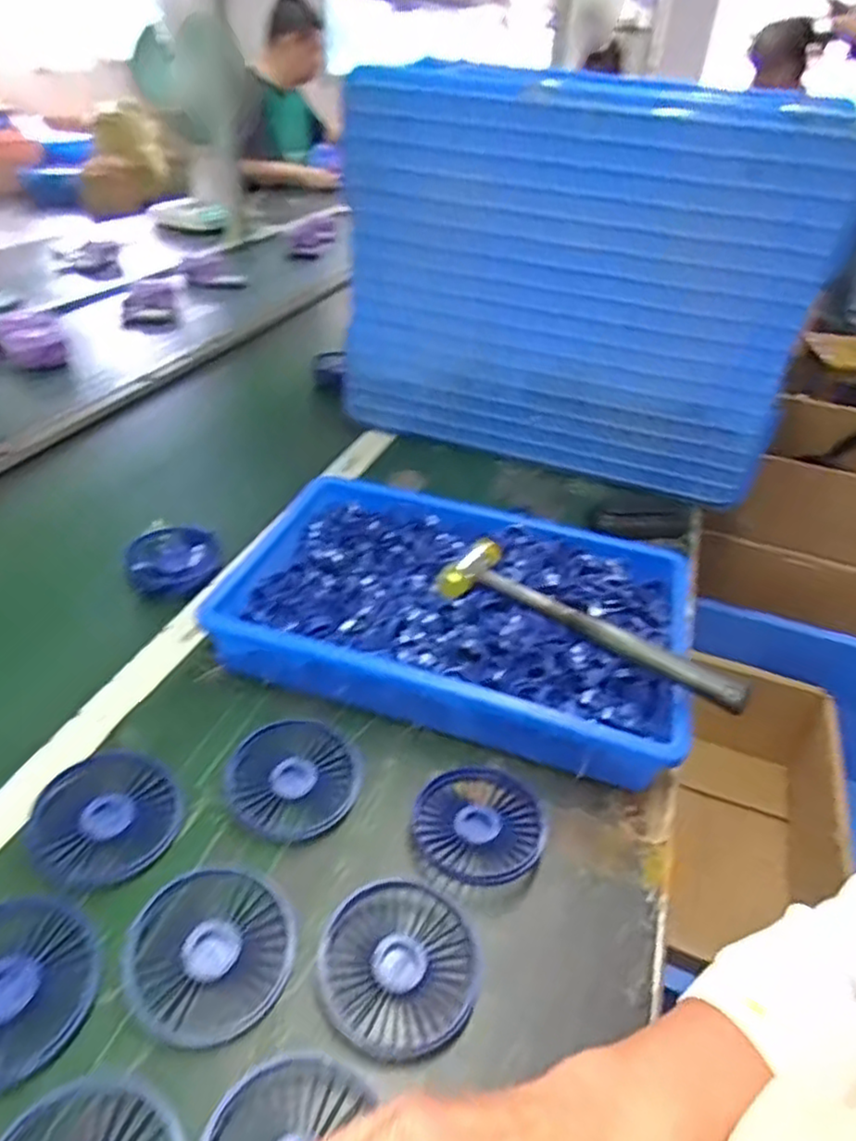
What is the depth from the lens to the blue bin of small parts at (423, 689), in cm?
58.5
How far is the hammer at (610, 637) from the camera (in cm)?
51.5
